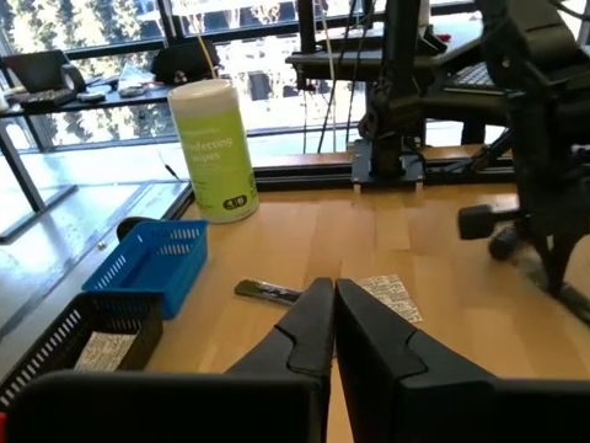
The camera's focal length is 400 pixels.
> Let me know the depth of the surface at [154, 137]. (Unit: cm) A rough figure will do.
~359 cm.
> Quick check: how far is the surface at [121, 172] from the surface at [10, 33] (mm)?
~1524 mm.
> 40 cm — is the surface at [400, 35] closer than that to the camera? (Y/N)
N.
